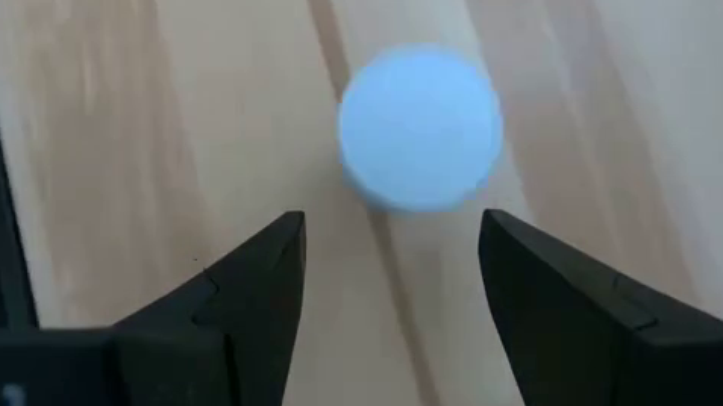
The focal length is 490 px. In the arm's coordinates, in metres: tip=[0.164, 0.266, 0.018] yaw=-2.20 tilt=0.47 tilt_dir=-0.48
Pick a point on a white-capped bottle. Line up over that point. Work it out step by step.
White-capped bottle: at (419, 129)
Spot straight below the gripper: (395, 224)
Gap right in the image ~ 0.003 m
Gap up in the image ~ 0.017 m
Image right, in the arm's axes = (cos(yaw), sin(yaw)) = (cos(-2.20), sin(-2.20)) = (-0.589, -0.808)
Image up, in the arm's axes = (-sin(yaw), cos(yaw)) = (0.808, -0.589)
Move = gap right * image right + gap up * image up = 0.003 * (-0.589, -0.808) + 0.017 * (0.808, -0.589) = (0.012, -0.012) m
New position = tip + move = (0.164, 0.266) + (0.012, -0.012) = (0.176, 0.254) m
Distance to move = sqrt(0.012**2 + (-0.012)**2) = 0.017 m
Already lined up (within 0.02 m)? 0.017 < 0.02, so yes
